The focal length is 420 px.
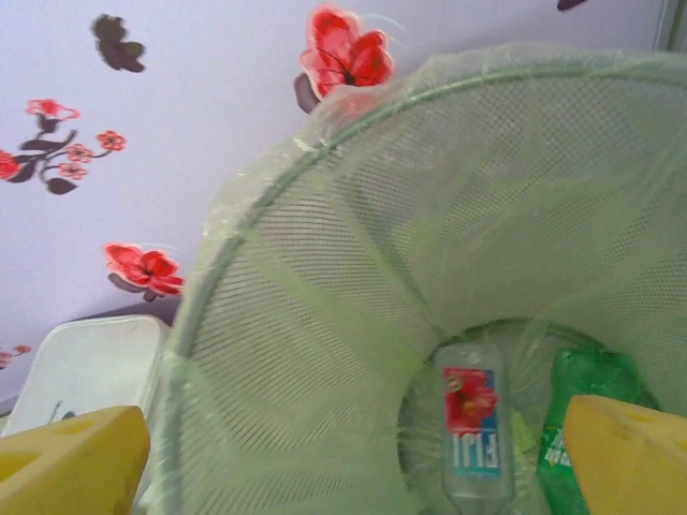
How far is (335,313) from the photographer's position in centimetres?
27.8

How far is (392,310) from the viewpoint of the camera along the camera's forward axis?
12.96 inches

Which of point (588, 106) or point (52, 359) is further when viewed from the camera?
point (52, 359)

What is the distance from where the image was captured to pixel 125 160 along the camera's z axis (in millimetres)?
381

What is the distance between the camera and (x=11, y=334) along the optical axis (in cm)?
55.6

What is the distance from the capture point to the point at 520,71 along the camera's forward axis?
189mm

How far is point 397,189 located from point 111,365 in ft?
1.364

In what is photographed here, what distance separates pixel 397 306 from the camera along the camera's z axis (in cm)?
33.1

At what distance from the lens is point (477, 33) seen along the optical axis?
34.3 cm

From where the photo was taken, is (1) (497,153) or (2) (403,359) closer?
(1) (497,153)

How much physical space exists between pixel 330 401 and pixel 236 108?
0.254 m

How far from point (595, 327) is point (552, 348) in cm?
5.7

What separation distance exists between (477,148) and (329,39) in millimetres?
173

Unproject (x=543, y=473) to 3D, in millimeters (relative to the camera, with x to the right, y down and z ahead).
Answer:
(162, 177, 339)

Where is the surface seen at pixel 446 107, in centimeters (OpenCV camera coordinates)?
(5.0, -7.6, 20.9)

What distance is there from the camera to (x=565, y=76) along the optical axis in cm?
18.3

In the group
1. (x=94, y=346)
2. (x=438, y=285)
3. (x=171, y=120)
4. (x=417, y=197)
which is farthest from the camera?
(x=94, y=346)

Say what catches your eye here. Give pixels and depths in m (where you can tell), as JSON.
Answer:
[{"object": "crinkled clear bag", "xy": [269, 182]}, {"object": "blue label", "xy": [472, 430], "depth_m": 0.362}]
